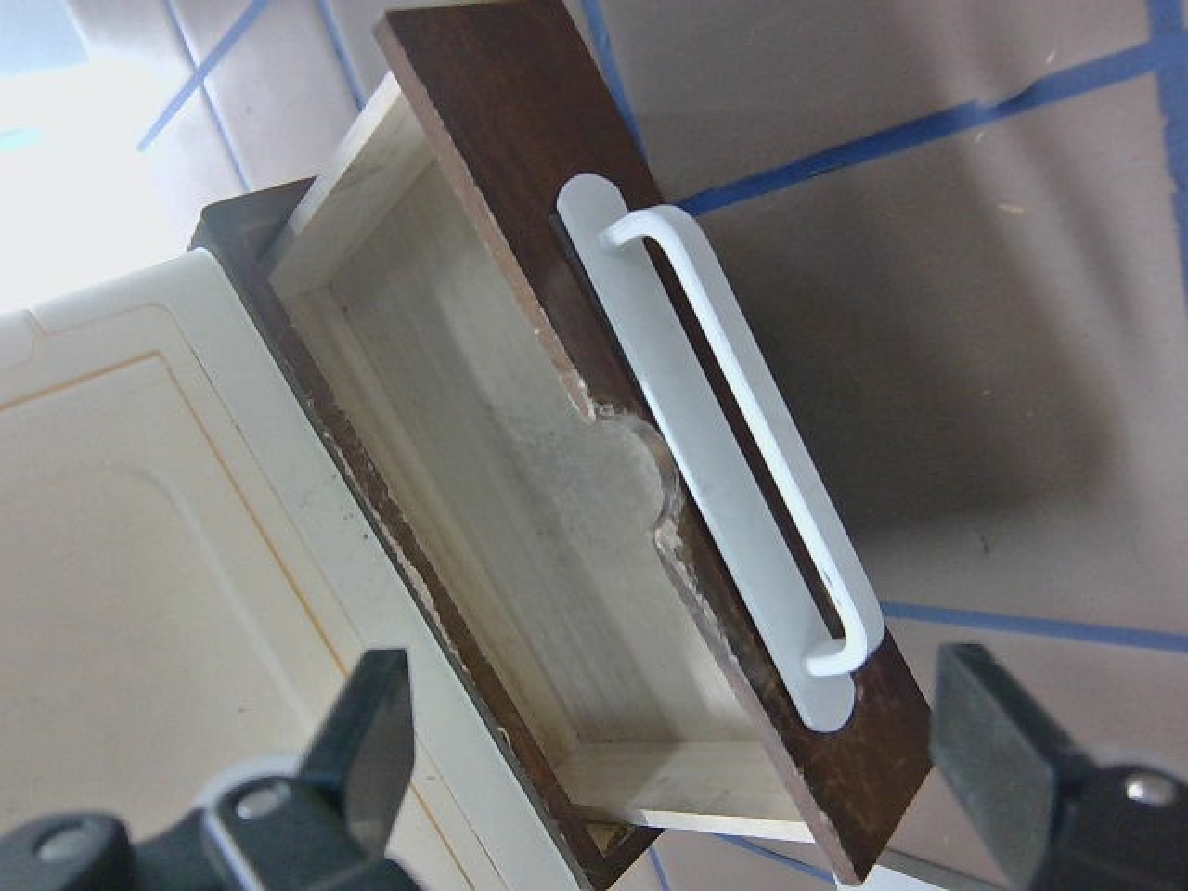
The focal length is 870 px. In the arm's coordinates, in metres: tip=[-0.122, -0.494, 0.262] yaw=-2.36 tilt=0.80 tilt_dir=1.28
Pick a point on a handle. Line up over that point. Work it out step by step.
Handle: at (671, 227)
Where the gripper would land: (1125, 266)
Error right in the image: about -0.092 m
Error up in the image: about 0.034 m
Image right, in the arm's axes = (cos(yaw), sin(yaw)) = (cos(-2.36), sin(-2.36)) = (-0.710, -0.704)
Image up, in the arm's axes = (-sin(yaw), cos(yaw)) = (0.704, -0.710)
Move = error right * image right + error up * image up = -0.092 * (-0.710, -0.704) + 0.034 * (0.704, -0.710) = (0.089, 0.041) m
Goal = tip + move = (-0.122, -0.494) + (0.089, 0.041) = (-0.033, -0.453) m
Length of the move = sqrt(0.089^2 + 0.041^2) = 0.098 m
Lined up before moving (within 0.02 m)? 0.098 >= 0.02, so no
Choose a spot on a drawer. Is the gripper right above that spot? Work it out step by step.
Drawer: at (411, 283)
Where the gripper would land: (1125, 266)
Error right in the image: about -0.269 m
Error up in the image: about -0.036 m
Image right, in the arm's axes = (cos(yaw), sin(yaw)) = (cos(-2.36), sin(-2.36)) = (-0.710, -0.704)
Image up, in the arm's axes = (-sin(yaw), cos(yaw)) = (0.704, -0.710)
Move = error right * image right + error up * image up = -0.269 * (-0.710, -0.704) + (-0.036) * (0.704, -0.710) = (0.166, 0.215) m
Goal = tip + move = (-0.122, -0.494) + (0.166, 0.215) = (0.044, -0.279) m
Length of the move = sqrt(0.166^2 + 0.215^2) = 0.272 m
Lined up (within 0.02 m)? 0.272 >= 0.02, so no
